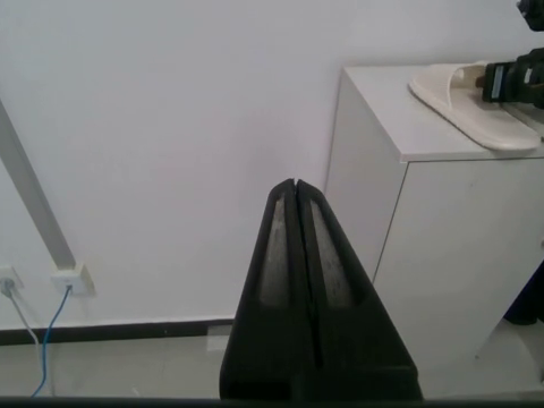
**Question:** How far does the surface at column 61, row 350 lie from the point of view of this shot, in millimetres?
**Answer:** About 996 millimetres

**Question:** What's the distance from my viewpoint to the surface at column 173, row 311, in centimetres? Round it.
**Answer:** About 97 centimetres

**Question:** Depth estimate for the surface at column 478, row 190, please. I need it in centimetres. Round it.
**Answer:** About 41 centimetres

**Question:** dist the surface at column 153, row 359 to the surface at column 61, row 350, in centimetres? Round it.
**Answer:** About 26 centimetres

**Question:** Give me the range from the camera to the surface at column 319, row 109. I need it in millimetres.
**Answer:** About 639 millimetres

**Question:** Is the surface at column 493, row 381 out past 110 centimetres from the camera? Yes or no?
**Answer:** No

